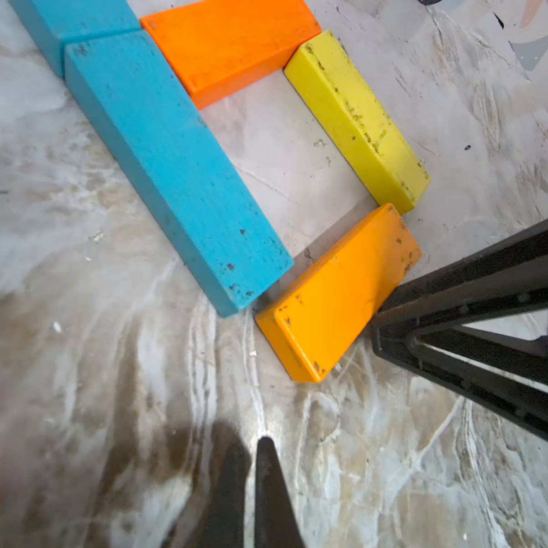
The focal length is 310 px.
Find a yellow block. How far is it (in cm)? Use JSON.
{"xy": [324, 76], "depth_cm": 13.9}
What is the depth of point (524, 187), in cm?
25.4
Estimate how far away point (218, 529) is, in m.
0.07
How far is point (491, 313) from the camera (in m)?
0.09
